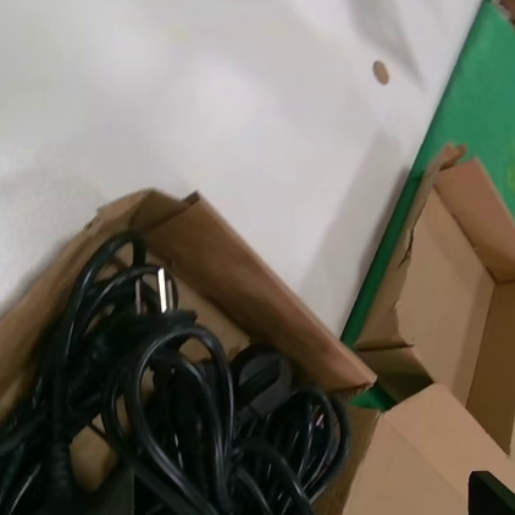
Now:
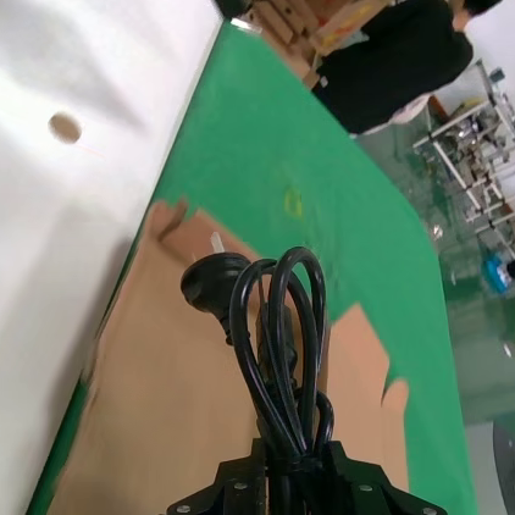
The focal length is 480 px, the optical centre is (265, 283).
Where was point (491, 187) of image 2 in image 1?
out of view
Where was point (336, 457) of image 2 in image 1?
on the gripper
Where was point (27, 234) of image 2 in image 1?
[357, 146]
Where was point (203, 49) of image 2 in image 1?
[466, 25]
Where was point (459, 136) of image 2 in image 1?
out of view
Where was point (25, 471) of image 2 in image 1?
[344, 305]
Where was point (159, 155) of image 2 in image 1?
[431, 110]
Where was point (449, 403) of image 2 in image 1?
out of view
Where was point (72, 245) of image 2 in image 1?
[378, 163]
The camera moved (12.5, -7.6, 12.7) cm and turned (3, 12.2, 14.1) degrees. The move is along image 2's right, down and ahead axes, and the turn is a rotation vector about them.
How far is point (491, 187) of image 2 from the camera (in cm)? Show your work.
Match in image 1: out of view, so can't triangulate
Estimated depth ≈ 454.3 cm
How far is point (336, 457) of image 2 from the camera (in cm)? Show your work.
Match in image 1: it moves with the camera, so can't triangulate
Estimated depth ≈ 14.0 cm
